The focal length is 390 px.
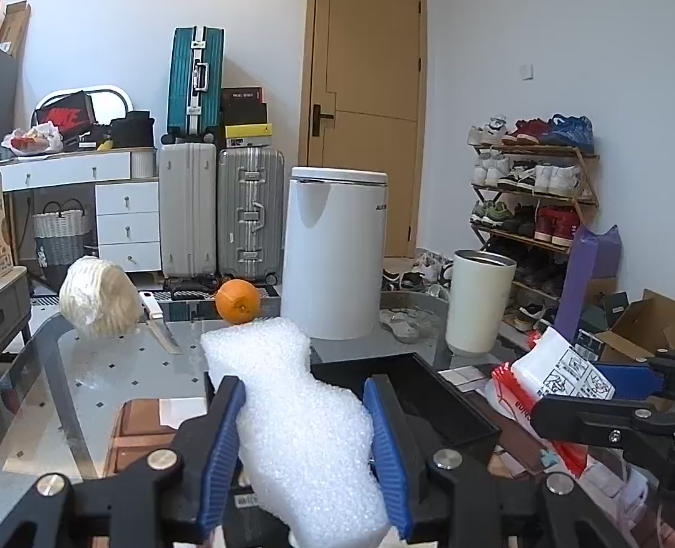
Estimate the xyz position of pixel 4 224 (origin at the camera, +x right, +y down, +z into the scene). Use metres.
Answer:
(-1.027, -0.166, 0.858)

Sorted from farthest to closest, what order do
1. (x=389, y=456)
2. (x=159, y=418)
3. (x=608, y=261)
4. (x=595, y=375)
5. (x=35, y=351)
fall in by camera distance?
(x=608, y=261) > (x=35, y=351) > (x=159, y=418) > (x=595, y=375) > (x=389, y=456)

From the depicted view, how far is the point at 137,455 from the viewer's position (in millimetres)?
249

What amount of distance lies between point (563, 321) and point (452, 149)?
4.775ft

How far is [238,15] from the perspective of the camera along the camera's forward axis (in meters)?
1.985

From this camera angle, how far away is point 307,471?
92 mm

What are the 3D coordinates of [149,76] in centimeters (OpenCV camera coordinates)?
(-110.8, -121.6, 191.1)

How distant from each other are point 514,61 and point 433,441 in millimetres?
2332

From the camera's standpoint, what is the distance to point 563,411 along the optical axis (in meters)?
0.126

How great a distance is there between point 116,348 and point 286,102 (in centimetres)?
221.0

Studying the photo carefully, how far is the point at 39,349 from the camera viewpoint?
0.379 metres

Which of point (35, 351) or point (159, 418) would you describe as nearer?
point (159, 418)

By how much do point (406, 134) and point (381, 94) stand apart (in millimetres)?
348

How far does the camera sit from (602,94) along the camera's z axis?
131.5 centimetres

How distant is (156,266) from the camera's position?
186.7cm

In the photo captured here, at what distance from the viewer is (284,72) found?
7.252ft

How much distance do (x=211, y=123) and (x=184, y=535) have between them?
2010mm

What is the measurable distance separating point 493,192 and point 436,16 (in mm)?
1477

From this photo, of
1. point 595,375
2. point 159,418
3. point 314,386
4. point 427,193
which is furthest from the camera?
point 427,193

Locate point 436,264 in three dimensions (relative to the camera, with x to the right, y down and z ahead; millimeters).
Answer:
(597, -61, 2281)

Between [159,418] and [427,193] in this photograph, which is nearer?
[159,418]

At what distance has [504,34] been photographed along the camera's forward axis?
1801mm

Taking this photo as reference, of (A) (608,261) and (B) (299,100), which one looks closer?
(A) (608,261)
